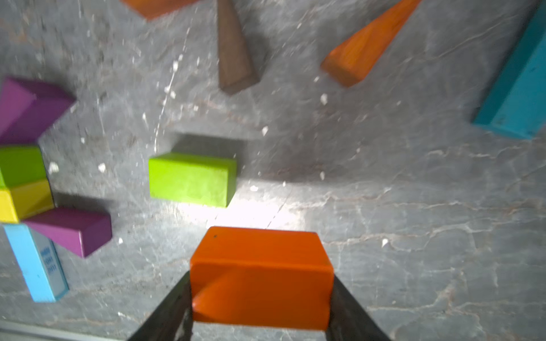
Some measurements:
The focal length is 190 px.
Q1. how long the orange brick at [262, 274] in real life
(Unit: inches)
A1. 2.4 inches

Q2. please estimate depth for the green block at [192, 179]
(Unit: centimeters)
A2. 13.9 centimeters

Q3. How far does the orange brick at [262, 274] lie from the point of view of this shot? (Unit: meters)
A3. 0.082 meters

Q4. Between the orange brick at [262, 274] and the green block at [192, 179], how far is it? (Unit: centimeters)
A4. 8.4 centimeters

